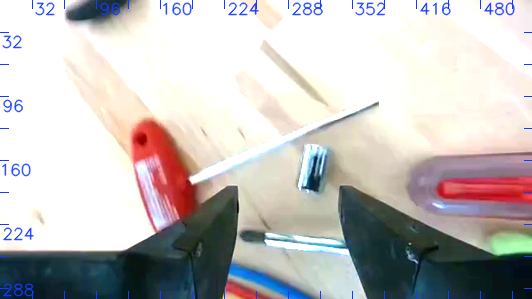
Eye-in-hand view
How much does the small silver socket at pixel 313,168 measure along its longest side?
2.1 cm
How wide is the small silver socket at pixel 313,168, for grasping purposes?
1.2 cm
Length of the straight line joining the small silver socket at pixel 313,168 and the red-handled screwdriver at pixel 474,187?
6.0 cm
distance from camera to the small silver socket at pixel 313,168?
12.3 cm
